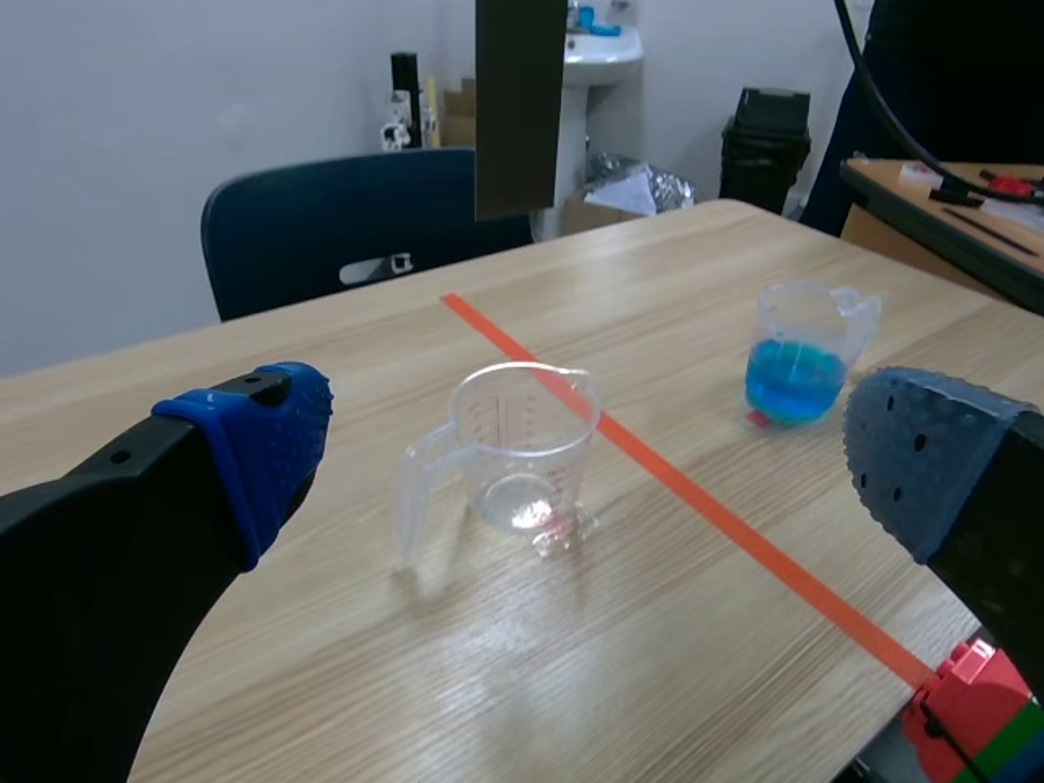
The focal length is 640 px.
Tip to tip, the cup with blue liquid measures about 0.114 m.
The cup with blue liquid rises 0.086 m from the tabletop.
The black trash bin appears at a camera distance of 2.403 m.
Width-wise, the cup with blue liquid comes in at 0.078 m.
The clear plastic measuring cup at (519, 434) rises 0.084 m from the tabletop.
